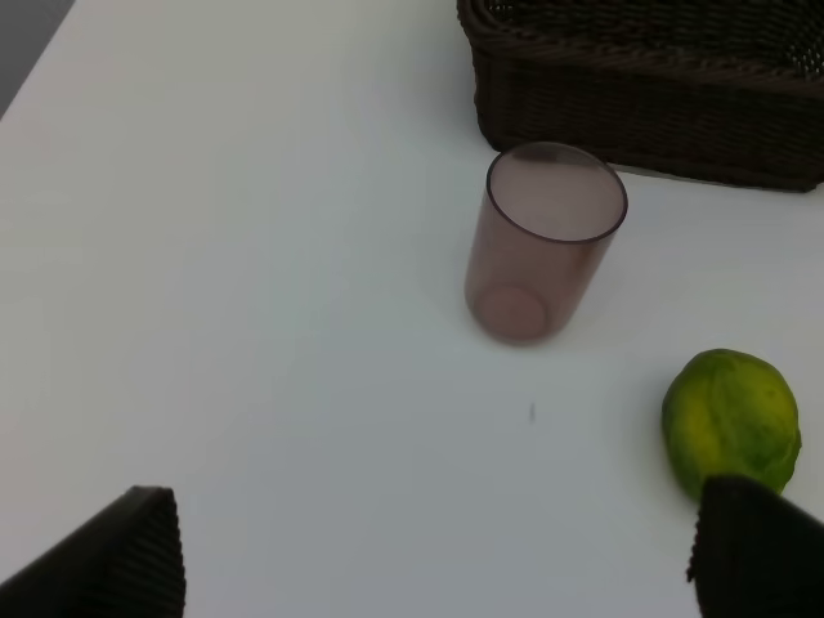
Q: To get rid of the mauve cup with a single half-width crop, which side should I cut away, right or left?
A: right
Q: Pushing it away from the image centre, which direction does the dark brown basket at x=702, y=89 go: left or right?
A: right
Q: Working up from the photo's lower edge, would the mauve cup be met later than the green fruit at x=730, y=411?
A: yes
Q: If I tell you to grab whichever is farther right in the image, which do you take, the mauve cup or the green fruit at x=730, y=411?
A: the green fruit
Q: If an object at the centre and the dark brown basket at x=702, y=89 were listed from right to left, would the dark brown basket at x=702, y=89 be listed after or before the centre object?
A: before
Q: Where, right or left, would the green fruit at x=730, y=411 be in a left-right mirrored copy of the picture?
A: left
